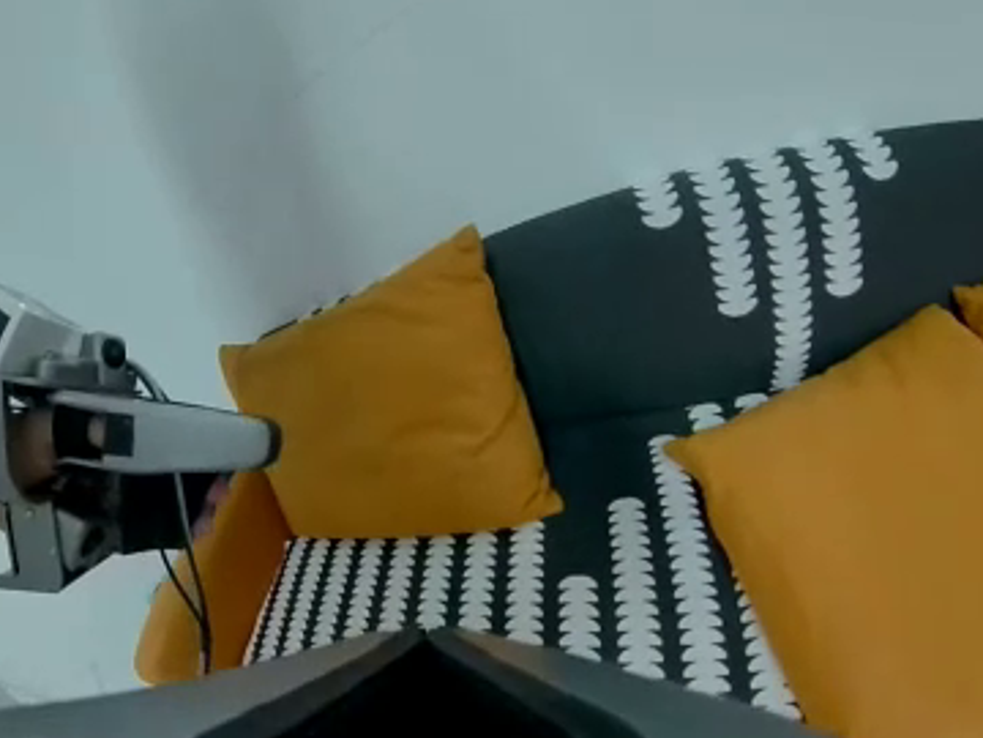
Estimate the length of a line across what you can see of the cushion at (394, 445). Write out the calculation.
Actual size ≈ 33.7 cm
Edge pixels: (350, 297), (421, 533)
Size in pixels = √((421 − 350)² + (533 − 297)²) = 246 px
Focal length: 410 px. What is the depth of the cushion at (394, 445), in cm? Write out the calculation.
Distance = focal length × actual size / size in pixels = 410 × 33.7 / 246 = 56.2 cm
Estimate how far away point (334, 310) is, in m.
0.531
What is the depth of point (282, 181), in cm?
55.3
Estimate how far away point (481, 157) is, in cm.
47.1
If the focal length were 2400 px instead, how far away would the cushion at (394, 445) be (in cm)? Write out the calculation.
Distance = focal length × actual size / size in pixels = 2400 × 33.7 / 246 = 328.8 cm
